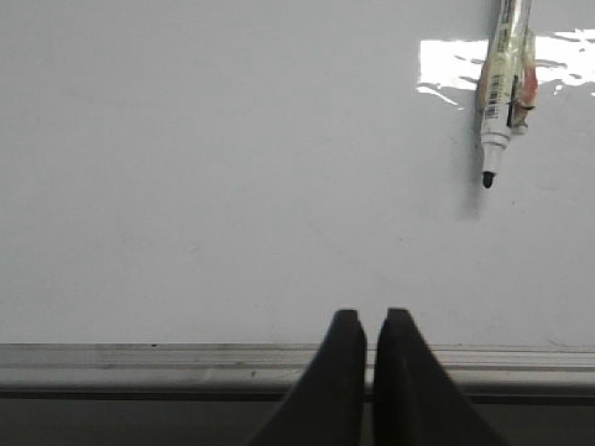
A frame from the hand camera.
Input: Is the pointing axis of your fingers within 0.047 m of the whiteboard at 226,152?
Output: No.
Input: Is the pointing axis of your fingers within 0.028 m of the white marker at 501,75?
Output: No.
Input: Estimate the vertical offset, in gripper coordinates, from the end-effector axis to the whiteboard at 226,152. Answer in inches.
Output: Down 1.0 in.
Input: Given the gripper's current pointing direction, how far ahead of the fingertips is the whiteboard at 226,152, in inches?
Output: 8.0 in.
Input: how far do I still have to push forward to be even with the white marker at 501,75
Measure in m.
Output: 0.201 m.
